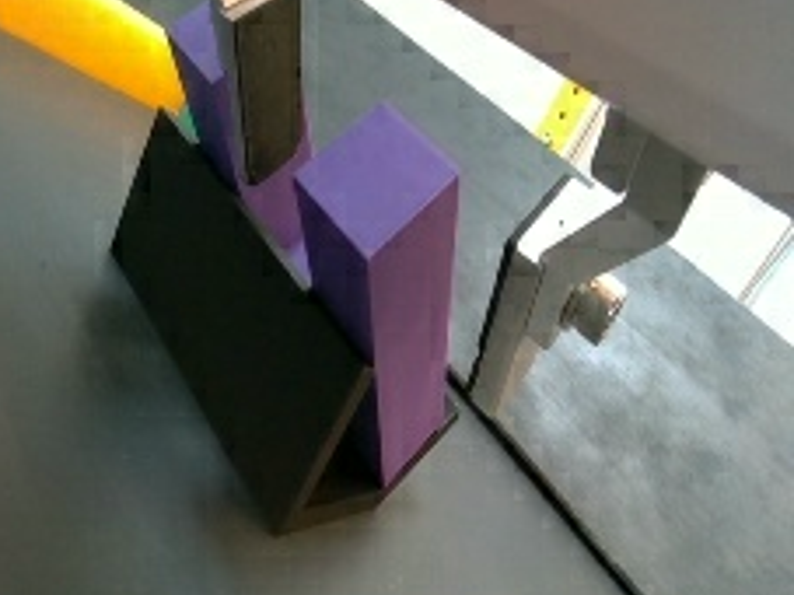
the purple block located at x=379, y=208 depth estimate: 13.1 centimetres
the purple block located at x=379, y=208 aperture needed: 3.6 centimetres
